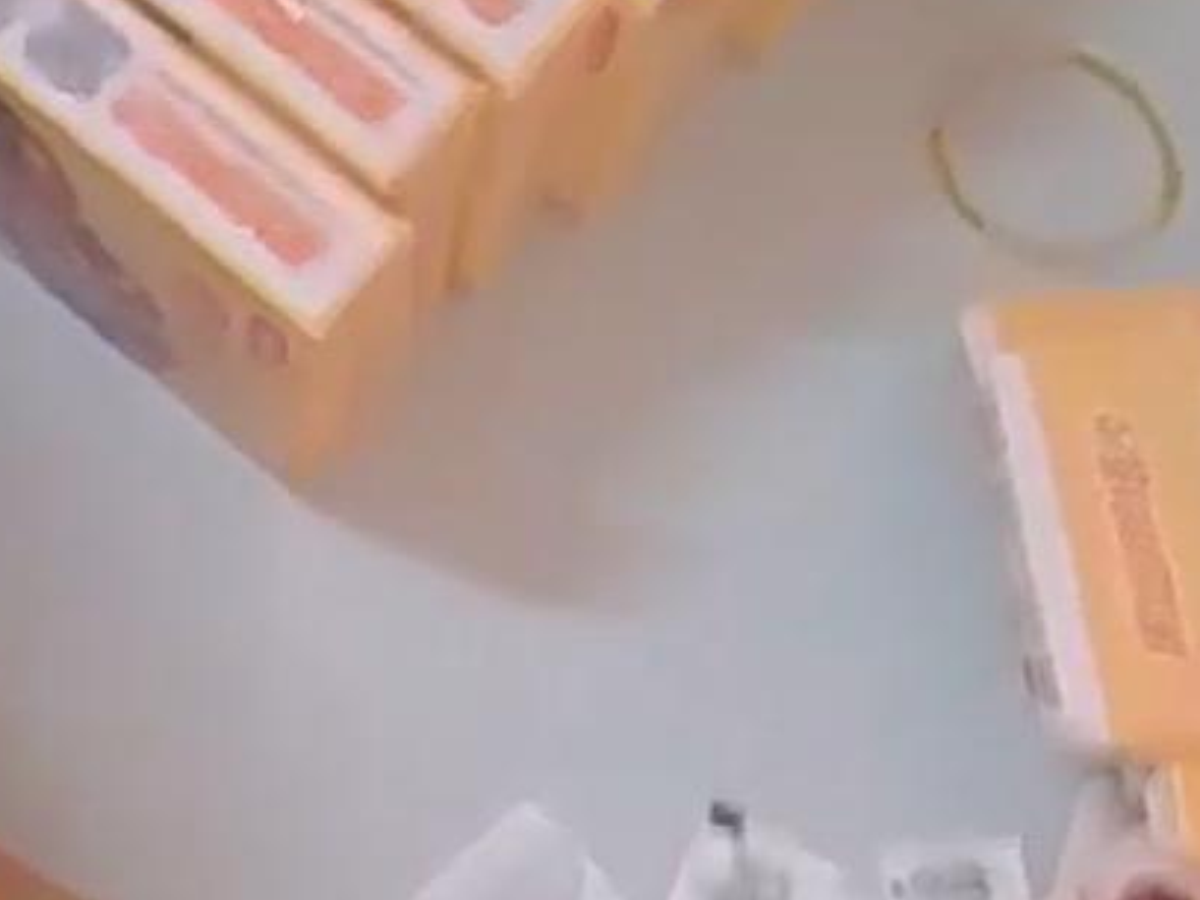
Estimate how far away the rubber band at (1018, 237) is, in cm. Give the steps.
Edge pixels: (926, 160), (1182, 160)
True size: about 4.4 cm
Size in pixels = 1182 - 926 = 256 px
Focal length: about 2060 px
Distance from the camera = focal length * true size / size in pixels = 2060 * 4.4 / 256 = 35.4 cm
